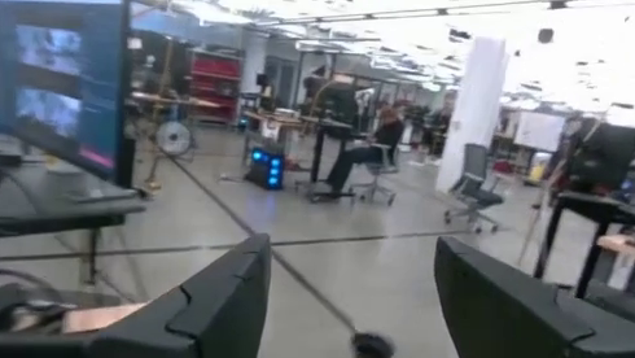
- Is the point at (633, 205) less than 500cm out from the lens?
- Yes
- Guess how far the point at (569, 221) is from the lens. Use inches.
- Roughly 219.4in from the viewpoint.
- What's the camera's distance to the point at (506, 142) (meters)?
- 5.884m from the camera.
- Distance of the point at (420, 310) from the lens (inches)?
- Roughly 119.9in from the viewpoint.
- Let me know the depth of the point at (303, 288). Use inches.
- 118.7in from the camera.
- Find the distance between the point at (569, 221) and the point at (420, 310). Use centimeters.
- approx 363.9cm
